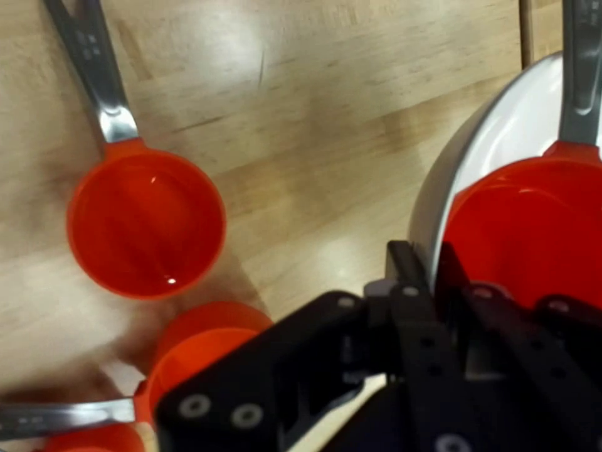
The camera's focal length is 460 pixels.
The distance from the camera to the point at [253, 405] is 3.4 inches.
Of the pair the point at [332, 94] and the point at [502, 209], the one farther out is the point at [332, 94].
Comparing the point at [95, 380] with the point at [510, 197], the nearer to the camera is the point at [510, 197].
